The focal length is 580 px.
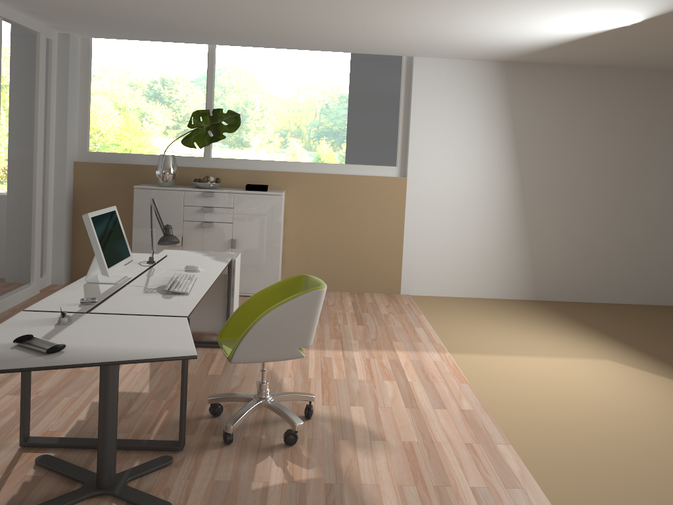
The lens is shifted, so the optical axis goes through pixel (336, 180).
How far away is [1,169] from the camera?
497 centimetres

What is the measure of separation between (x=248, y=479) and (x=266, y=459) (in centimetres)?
19

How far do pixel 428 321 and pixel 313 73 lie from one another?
290 cm

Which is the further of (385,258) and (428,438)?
(385,258)

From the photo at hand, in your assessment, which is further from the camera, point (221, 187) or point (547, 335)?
point (221, 187)

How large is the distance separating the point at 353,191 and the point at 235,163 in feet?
4.38

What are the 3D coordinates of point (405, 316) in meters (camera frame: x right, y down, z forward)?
(0.66, 1.30, 5.56)

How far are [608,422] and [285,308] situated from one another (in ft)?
6.93

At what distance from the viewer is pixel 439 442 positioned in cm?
313

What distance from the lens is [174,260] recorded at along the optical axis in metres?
4.24

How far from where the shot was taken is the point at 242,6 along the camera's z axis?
14.6ft

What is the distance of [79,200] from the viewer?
6.25 meters

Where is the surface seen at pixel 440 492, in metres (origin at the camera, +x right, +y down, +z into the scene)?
(0.48, 1.44, 2.67)

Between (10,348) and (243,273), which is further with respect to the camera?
(243,273)

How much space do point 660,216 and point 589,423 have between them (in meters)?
3.87

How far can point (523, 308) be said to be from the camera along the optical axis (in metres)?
6.11

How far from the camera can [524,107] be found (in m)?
6.39

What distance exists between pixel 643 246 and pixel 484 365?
10.7 ft

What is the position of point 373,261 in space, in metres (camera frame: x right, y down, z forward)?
(0.41, 0.89, 6.42)

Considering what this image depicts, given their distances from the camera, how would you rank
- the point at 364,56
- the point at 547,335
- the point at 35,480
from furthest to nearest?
1. the point at 364,56
2. the point at 547,335
3. the point at 35,480

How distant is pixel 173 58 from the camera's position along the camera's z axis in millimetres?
6322

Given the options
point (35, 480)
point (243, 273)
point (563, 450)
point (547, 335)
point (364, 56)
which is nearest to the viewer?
point (35, 480)

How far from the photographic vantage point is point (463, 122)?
6.37 m
